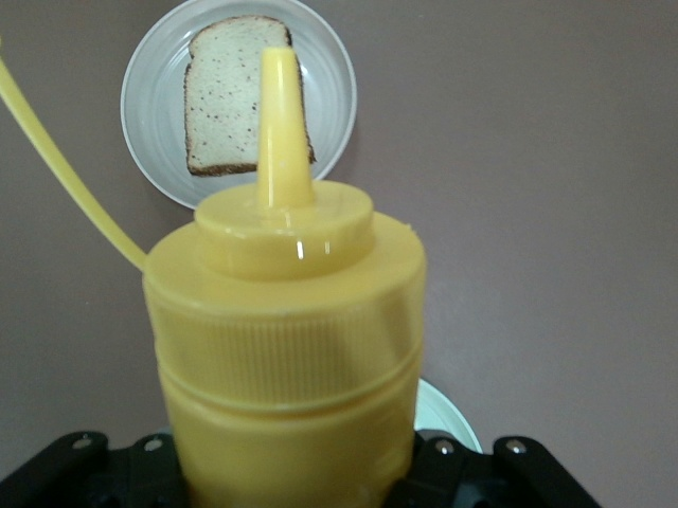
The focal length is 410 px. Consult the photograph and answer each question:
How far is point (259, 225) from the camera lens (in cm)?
7.4

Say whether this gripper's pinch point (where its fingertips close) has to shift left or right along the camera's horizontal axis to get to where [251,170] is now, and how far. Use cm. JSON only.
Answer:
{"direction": "left", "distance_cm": 6.6}

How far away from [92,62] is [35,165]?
0.352 feet

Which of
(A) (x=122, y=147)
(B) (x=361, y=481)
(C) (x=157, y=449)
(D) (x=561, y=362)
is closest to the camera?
(B) (x=361, y=481)

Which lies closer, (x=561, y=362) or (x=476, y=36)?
(x=561, y=362)

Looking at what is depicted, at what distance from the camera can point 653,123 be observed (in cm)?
35.6

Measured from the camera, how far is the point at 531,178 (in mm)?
354

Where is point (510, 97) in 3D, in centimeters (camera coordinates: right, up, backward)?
(14.9, 14.0, -36.1)

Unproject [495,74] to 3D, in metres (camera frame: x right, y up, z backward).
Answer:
(0.137, 0.162, -0.363)

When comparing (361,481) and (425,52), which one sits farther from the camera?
(425,52)

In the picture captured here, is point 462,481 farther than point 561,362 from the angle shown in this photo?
No

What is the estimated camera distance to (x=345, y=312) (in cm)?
7.0

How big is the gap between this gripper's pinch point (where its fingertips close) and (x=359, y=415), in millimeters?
95

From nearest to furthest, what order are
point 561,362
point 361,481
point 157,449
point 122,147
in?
1. point 361,481
2. point 157,449
3. point 561,362
4. point 122,147

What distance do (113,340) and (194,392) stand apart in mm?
330

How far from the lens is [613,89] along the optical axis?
1.179ft

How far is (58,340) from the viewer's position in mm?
352

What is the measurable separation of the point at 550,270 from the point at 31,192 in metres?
0.462

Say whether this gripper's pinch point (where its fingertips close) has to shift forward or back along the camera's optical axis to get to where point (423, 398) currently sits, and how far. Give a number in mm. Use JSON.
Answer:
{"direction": "forward", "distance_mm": 161}

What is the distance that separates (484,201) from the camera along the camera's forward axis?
35.4 centimetres

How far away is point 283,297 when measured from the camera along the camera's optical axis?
0.227 feet

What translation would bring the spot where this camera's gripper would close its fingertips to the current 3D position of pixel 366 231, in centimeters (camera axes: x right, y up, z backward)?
(3.3, 8.2, -21.2)

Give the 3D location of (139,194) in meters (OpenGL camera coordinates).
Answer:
(-0.179, 0.055, -0.361)

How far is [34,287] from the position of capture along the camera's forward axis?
1.170 feet

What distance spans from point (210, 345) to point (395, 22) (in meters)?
0.384

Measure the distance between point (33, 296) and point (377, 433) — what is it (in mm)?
391

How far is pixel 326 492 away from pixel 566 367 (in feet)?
1.068
